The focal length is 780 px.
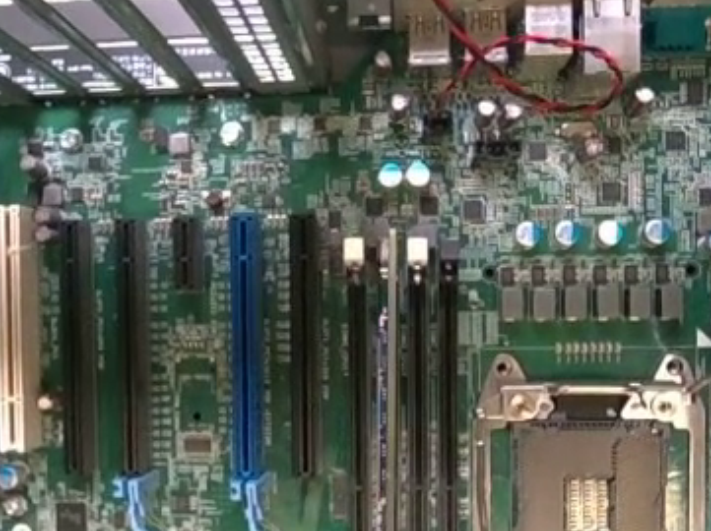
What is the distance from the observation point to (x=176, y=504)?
27.0cm

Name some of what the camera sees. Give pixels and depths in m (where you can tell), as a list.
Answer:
- ram [387, 429]
- CPU socket [587, 496]: 0.260 m

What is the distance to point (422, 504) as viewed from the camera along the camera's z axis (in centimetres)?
26.0

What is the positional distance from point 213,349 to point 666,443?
159 millimetres

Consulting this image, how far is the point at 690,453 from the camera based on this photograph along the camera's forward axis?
26.0 centimetres

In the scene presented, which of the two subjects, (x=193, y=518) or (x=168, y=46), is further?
(x=193, y=518)

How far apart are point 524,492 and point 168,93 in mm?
186

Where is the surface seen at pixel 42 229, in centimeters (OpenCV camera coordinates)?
(-10.9, -1.3, 26.7)

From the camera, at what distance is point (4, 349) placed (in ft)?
0.854

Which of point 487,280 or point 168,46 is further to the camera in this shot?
point 487,280

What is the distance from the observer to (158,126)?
277mm

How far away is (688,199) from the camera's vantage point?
0.266 m

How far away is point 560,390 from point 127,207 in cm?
16.4

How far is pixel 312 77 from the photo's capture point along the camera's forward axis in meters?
0.263

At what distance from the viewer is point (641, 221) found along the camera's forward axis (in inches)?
10.51

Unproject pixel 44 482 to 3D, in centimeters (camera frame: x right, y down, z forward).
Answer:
(-11.4, 8.0, 27.3)

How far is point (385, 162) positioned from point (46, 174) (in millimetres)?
121
